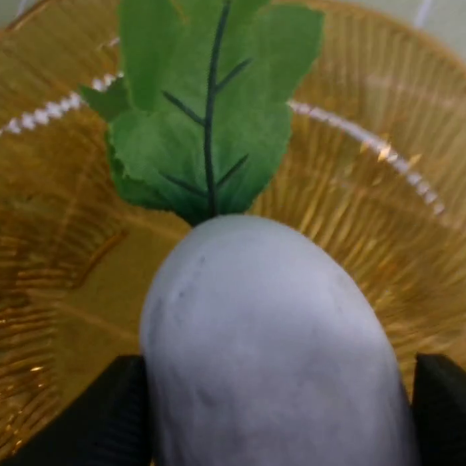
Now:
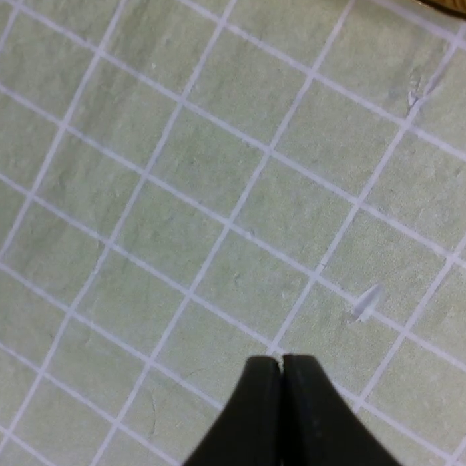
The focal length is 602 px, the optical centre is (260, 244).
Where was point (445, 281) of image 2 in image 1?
out of view
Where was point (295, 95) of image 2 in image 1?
out of view
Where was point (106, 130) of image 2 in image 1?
out of view
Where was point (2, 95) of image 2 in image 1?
out of view
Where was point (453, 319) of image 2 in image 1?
out of view
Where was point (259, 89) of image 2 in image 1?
out of view
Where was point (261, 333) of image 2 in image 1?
out of view
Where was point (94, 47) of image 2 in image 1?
out of view
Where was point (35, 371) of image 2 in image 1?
out of view
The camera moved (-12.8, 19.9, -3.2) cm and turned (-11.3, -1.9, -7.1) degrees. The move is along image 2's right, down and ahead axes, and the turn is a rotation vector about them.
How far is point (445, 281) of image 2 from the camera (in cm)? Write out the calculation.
Match in image 1: out of view, so can't triangulate
Depth by eye ~ 27.2 cm
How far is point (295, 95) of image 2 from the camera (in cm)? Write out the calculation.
Match in image 1: out of view, so can't triangulate
Depth by eye ~ 27.6 cm
